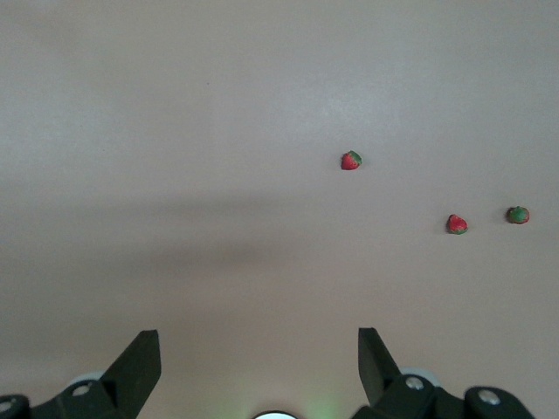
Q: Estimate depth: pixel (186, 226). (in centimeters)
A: Pixel (186, 226) sits about 65.5 cm away.
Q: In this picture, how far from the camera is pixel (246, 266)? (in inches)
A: Roughly 26.3 in.
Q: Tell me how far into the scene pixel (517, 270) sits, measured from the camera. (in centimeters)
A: About 65.5 cm from the camera.
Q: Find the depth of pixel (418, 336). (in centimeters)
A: 68.8 cm from the camera.
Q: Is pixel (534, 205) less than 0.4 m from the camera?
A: nope
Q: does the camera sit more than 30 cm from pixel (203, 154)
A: yep
